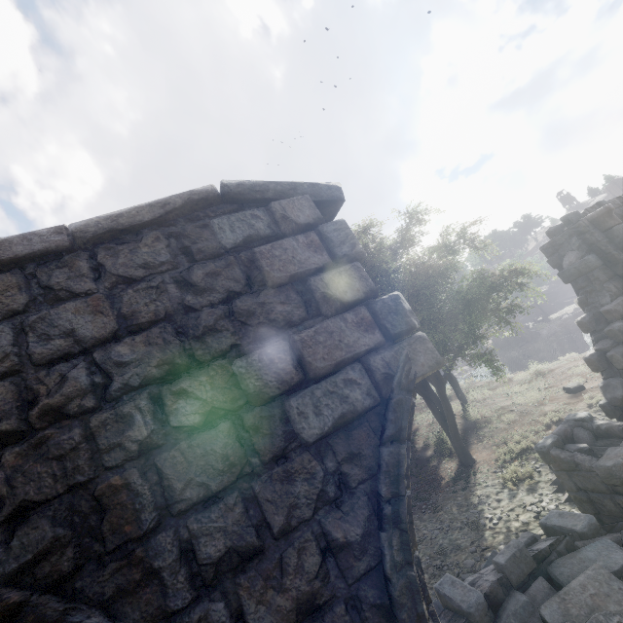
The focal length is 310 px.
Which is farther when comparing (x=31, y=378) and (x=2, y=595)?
(x=31, y=378)

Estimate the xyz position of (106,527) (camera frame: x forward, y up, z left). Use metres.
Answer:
(1.78, -1.23, 1.17)

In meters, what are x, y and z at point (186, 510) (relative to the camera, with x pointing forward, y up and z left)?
(1.88, -1.20, 0.75)

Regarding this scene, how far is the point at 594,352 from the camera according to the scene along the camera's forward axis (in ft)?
24.3

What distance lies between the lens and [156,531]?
1.81 meters

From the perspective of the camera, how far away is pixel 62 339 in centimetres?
215

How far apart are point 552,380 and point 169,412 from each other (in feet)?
62.2

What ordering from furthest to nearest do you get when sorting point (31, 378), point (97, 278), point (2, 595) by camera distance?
point (97, 278)
point (31, 378)
point (2, 595)

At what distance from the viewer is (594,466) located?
572 centimetres

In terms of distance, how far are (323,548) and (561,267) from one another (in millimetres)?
10417

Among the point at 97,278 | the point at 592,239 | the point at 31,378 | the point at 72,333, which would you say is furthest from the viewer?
the point at 592,239

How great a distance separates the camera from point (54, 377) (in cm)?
204

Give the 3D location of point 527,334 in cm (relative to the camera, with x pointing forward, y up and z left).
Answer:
(4728, -347, -3273)

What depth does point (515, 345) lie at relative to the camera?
48.7m

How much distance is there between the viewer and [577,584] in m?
4.19

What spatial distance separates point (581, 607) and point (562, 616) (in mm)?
271

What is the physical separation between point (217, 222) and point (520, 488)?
37.3 feet

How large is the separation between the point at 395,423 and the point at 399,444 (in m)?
0.14

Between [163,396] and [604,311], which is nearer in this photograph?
[163,396]

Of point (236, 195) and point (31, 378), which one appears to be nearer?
point (31, 378)

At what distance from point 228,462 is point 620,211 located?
12.8m

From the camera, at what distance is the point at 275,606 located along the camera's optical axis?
1.77m

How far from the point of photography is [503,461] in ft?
35.6
